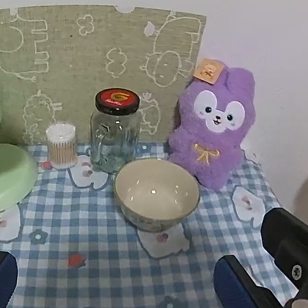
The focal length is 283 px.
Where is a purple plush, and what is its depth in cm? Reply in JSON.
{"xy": [216, 128], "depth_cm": 44.5}
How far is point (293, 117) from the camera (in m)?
0.55
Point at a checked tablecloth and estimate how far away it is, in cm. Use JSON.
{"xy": [111, 270], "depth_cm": 37.8}
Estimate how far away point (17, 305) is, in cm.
32.8
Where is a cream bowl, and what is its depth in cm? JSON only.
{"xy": [157, 195], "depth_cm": 44.3}
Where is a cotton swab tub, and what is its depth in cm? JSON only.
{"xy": [60, 144], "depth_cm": 47.9}
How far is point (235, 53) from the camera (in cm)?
45.1
